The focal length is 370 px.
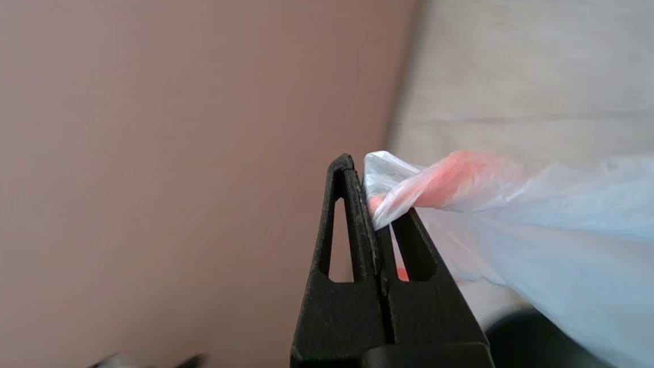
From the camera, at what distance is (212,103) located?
0.807 m

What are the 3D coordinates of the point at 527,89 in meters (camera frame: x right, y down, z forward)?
(0.513, -0.242, 0.906)

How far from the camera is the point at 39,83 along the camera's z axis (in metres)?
0.566

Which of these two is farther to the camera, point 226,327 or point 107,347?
point 226,327

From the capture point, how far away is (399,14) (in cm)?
119.2

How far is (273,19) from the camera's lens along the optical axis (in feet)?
2.922

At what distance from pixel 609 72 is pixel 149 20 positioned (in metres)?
0.979

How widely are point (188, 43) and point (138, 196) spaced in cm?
33.4

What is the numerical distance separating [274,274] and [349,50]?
26.48 inches

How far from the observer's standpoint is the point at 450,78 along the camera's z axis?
3.603 ft

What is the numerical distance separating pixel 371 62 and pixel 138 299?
0.895 m

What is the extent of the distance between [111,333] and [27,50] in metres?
0.538

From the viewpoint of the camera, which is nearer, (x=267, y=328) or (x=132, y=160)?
(x=132, y=160)

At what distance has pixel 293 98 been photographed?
945 mm

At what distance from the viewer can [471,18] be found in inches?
43.47

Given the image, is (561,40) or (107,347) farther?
(561,40)

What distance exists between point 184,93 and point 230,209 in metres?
0.274

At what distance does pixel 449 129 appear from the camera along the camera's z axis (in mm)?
1048

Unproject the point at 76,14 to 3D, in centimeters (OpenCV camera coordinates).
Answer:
(-41.6, -28.1, 60.0)

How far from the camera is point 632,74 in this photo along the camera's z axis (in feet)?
2.444

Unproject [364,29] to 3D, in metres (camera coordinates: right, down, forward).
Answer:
(0.115, -0.472, 1.098)
